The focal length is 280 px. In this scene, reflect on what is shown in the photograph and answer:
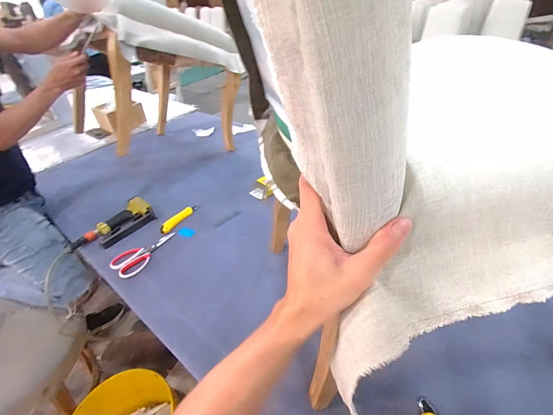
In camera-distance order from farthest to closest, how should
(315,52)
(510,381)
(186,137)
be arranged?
(186,137)
(510,381)
(315,52)

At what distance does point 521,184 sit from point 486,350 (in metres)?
0.519

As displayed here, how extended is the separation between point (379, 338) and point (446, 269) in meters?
0.095

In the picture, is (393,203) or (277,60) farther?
(393,203)

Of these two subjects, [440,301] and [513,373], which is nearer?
[440,301]

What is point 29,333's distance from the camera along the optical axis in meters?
0.909

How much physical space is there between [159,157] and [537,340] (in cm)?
142.8

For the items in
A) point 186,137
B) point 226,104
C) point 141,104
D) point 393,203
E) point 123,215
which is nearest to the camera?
point 393,203

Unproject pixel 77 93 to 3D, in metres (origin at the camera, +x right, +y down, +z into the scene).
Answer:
(-0.799, -0.457, 1.128)

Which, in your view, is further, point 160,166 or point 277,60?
point 160,166

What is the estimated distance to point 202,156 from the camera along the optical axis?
1.335 m

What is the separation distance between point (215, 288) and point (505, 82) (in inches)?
27.29

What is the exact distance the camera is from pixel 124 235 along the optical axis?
0.925 meters

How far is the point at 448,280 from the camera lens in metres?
0.264

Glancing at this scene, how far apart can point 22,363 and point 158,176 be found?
0.756 metres

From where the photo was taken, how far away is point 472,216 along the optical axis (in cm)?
24.2

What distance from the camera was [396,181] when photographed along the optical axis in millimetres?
221

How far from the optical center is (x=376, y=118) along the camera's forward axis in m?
0.185

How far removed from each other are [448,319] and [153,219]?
0.915 m

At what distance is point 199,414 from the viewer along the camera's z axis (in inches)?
11.35

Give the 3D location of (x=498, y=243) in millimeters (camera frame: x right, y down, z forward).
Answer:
(205, 33, 261)

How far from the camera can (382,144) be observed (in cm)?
19.7

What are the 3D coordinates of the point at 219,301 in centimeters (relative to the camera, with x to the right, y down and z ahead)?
(-14.0, 22.9, 69.8)
